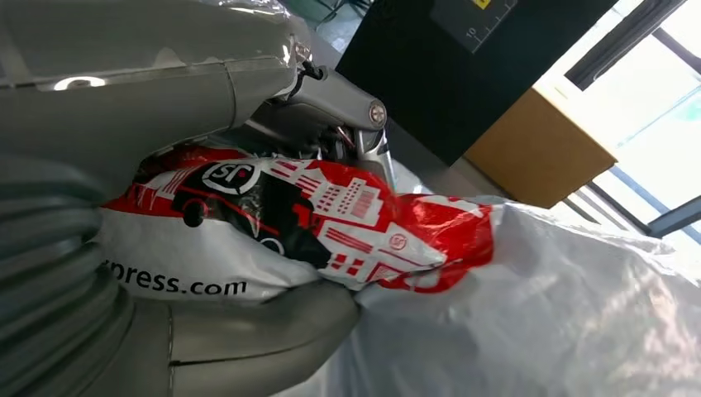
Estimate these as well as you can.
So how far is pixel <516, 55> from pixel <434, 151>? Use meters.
I get 0.100 meters.

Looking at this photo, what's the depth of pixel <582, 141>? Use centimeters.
34.9 centimeters.

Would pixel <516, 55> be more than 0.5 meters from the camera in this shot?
no

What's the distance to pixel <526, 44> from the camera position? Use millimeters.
Looks like 257 millimeters.

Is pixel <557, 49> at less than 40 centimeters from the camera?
yes

